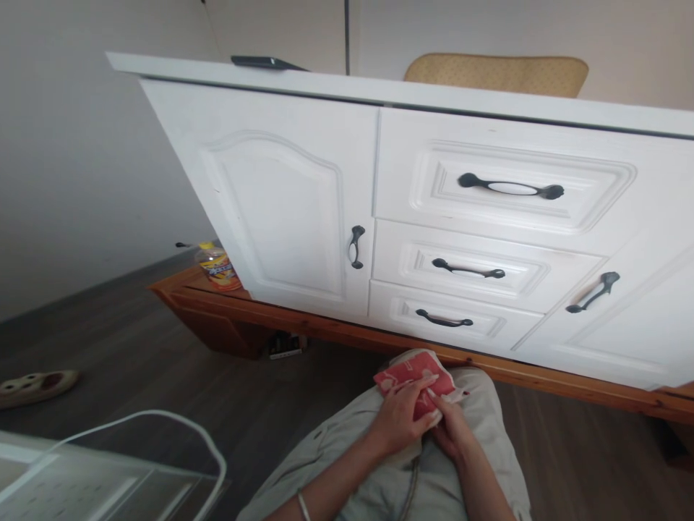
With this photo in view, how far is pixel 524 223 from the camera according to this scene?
0.282 meters

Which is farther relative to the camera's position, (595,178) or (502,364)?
(502,364)

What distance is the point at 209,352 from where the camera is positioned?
131.5cm

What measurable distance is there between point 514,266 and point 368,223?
0.296 metres

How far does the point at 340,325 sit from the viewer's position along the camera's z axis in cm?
73.3

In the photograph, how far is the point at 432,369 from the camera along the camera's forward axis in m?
0.487

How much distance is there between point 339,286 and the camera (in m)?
0.616

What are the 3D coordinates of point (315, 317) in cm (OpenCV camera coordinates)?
(-9.3, 23.9, 77.1)

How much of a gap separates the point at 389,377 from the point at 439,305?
229 mm

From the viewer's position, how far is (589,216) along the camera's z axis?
23.4cm

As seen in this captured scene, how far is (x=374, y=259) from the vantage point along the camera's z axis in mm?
488

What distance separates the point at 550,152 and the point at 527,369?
0.712 meters

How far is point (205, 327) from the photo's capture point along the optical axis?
3.582ft

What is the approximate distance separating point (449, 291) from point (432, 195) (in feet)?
0.921

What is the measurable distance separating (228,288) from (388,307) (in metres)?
0.623

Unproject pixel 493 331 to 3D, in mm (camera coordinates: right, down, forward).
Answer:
(356, 236, 489)

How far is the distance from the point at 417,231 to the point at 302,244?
28.1 cm

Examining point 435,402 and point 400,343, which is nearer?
point 435,402

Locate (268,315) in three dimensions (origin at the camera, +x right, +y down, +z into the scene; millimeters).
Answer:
(-239, 232, 824)

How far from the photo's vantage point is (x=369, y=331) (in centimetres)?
70.6

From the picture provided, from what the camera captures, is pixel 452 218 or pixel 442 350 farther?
pixel 442 350

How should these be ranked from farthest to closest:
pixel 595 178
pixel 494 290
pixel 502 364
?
pixel 502 364 → pixel 494 290 → pixel 595 178

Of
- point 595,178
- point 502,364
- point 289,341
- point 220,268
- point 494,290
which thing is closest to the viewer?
point 595,178
